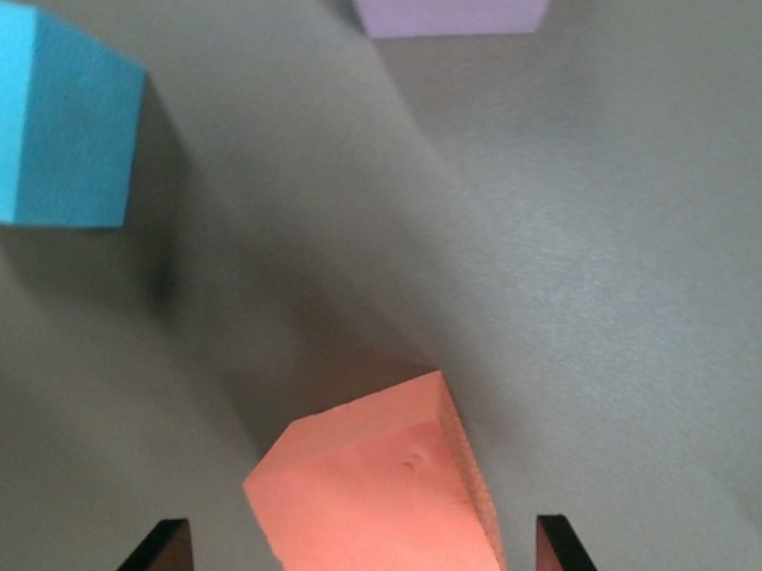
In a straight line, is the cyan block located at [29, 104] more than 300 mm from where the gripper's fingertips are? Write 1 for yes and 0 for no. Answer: 0
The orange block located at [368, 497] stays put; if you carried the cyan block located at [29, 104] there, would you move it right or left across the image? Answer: right
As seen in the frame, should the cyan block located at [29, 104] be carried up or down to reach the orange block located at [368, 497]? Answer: down
